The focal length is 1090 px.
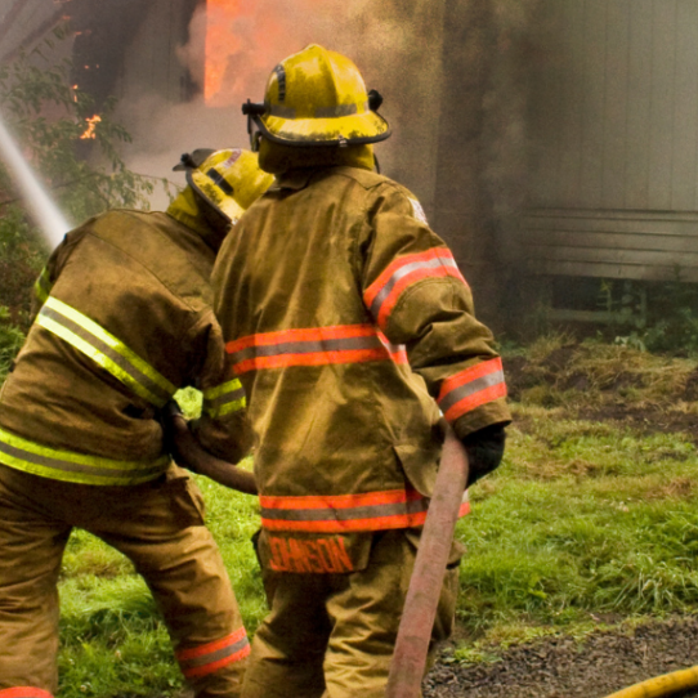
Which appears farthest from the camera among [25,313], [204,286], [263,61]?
[263,61]

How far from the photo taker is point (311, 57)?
8.20ft

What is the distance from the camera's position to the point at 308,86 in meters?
2.48

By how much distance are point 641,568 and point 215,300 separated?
239 centimetres

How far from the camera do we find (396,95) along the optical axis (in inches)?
433

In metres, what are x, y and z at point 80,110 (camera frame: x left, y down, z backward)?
(2.91, -2.58, -11.45)

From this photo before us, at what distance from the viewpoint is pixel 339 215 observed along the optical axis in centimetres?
238

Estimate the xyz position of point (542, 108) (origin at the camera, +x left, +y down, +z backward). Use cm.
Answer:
(-188, -234, -1065)

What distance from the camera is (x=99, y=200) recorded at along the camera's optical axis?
10.4 metres

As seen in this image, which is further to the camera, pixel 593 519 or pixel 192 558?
pixel 593 519

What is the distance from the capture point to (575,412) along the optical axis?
7.50 metres

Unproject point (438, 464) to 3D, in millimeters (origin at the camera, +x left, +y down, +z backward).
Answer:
(-184, 237, -2352)

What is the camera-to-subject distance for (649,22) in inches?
400

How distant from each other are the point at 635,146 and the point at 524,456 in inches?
201

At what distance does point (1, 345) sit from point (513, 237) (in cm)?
536

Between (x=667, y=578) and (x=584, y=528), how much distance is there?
52cm

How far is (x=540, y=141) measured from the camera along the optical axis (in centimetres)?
1073

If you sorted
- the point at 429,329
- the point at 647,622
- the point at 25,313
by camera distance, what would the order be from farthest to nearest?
the point at 25,313 → the point at 647,622 → the point at 429,329

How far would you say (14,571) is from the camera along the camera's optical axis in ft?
9.28

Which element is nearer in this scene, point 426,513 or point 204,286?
point 426,513

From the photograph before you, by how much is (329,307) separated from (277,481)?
15.3 inches

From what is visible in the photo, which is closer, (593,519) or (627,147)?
(593,519)

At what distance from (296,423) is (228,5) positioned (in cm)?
1116
